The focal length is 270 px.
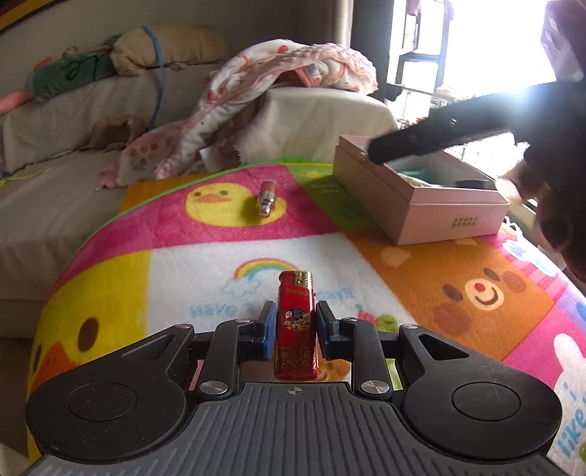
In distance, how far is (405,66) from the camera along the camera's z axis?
255.2 centimetres

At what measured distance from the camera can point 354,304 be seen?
20.7 centimetres

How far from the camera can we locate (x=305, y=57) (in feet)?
1.382

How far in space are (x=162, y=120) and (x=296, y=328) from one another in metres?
1.018

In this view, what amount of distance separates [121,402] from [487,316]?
0.263 m

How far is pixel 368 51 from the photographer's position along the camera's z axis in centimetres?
88.4

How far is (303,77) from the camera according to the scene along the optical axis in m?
0.447

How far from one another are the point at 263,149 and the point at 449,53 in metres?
2.769

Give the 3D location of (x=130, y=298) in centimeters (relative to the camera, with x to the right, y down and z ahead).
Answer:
(-12.6, 4.4, 18.1)

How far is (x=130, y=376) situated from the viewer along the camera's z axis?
0.057 m

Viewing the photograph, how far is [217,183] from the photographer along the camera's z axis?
14.49 inches

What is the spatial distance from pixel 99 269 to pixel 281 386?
22.8cm

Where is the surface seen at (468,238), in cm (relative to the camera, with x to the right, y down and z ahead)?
(22.5, -0.3, 30.2)

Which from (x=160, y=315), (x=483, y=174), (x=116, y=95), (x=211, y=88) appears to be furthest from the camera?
(x=116, y=95)

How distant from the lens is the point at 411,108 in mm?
2398

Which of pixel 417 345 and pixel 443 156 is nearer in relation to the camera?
pixel 417 345

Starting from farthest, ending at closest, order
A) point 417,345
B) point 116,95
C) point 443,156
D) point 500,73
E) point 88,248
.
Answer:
point 500,73
point 116,95
point 443,156
point 88,248
point 417,345

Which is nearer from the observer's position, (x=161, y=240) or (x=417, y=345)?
(x=417, y=345)

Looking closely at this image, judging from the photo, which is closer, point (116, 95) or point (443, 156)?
point (443, 156)

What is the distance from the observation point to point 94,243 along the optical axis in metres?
0.249

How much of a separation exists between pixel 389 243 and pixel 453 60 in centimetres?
281.3

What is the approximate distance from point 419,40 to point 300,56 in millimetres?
2696

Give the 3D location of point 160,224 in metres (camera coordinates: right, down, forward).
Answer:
(-0.141, -0.018, 0.268)
